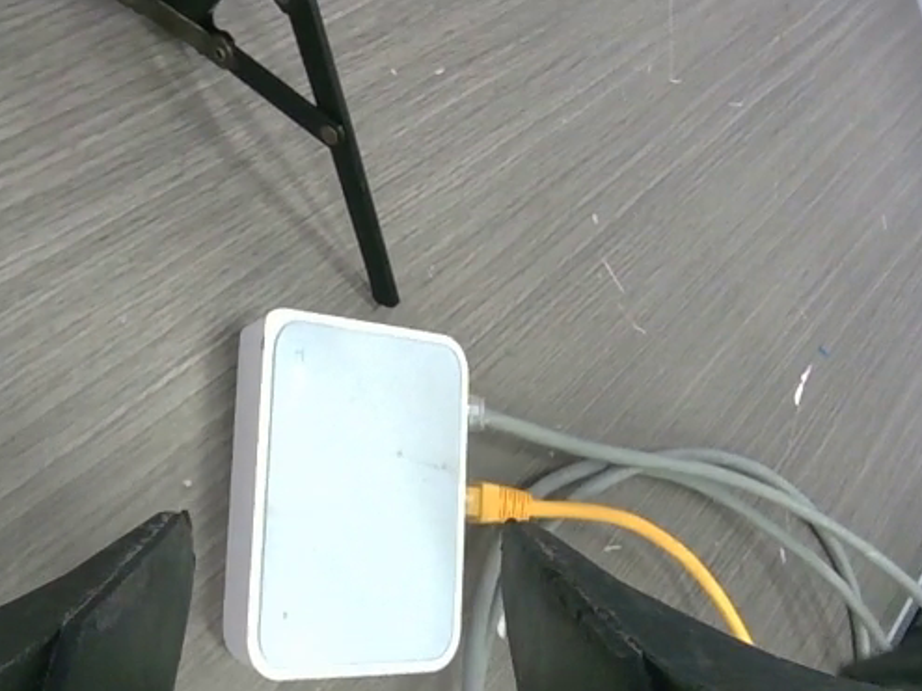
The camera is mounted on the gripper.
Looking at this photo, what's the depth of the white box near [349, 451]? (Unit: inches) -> 9.1 inches from the camera.
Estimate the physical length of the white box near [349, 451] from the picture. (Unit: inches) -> Best guess, 4.0 inches.
